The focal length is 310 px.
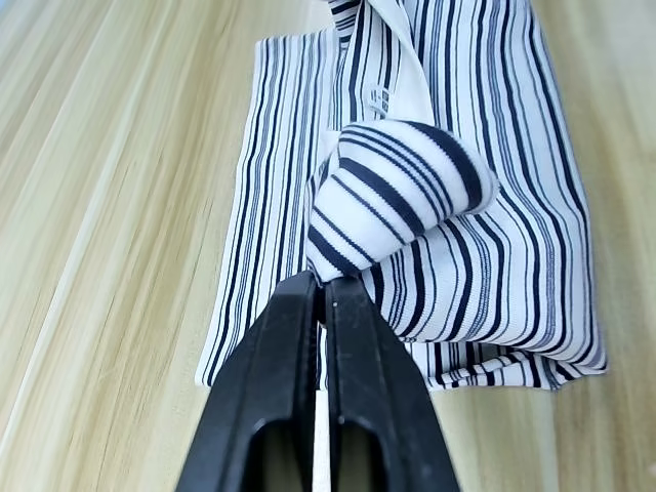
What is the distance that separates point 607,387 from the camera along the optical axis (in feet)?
0.462

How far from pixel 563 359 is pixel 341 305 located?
128mm

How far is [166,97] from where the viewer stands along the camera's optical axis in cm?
32.1

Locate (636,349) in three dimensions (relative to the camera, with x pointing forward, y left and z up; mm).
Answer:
(142, -142, -40)

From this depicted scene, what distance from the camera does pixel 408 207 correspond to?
0.299 ft

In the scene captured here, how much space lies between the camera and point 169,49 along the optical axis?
1.147 ft

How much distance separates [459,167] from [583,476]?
0.150m

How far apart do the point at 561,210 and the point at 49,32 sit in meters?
0.734

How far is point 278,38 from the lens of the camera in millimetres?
296

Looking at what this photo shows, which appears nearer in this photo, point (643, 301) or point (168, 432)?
point (643, 301)

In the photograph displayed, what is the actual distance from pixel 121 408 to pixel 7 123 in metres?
0.460

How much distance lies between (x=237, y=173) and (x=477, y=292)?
0.206 metres

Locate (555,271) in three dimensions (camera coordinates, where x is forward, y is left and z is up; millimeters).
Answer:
(142, -103, -4)

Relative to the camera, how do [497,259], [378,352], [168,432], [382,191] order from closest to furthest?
[378,352], [382,191], [497,259], [168,432]

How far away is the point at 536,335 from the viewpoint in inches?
5.24

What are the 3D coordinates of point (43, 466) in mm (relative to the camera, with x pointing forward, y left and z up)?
(220, 208, -149)

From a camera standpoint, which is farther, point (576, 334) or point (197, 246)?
point (197, 246)

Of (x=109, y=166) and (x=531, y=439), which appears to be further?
(x=109, y=166)

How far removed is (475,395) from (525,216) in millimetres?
90

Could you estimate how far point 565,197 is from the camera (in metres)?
0.163

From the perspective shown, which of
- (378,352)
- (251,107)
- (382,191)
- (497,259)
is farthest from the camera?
(251,107)

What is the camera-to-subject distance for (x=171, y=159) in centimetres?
28.7

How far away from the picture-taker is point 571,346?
13.8 centimetres
